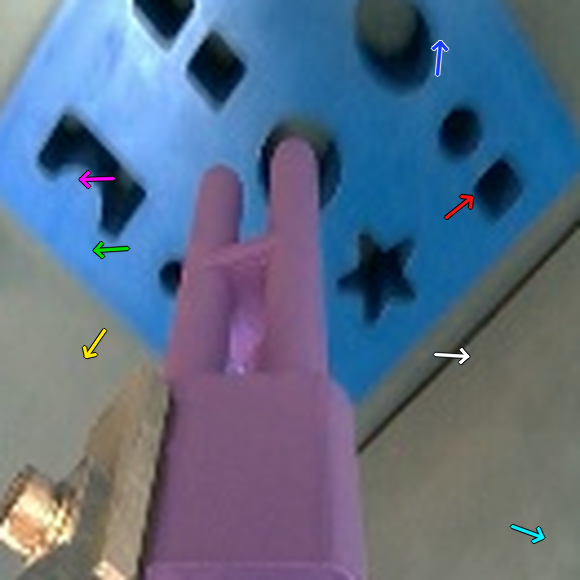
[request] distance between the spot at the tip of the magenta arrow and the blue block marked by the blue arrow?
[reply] Approx. 18.9 cm
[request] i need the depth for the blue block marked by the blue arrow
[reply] Approx. 34.6 cm
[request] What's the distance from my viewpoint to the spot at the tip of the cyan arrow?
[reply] Approx. 42.5 cm
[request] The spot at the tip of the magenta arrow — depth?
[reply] Approx. 36.8 cm
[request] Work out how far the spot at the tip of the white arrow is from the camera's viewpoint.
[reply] Approx. 46.6 cm
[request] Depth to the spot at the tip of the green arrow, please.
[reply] Approx. 38.5 cm
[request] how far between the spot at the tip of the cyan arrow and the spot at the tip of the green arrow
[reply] Approx. 29.9 cm
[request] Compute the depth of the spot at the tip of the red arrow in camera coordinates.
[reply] Approx. 37.8 cm
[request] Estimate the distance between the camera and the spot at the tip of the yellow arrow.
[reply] Approx. 47.3 cm
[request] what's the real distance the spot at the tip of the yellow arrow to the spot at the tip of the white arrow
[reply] Approx. 25.9 cm
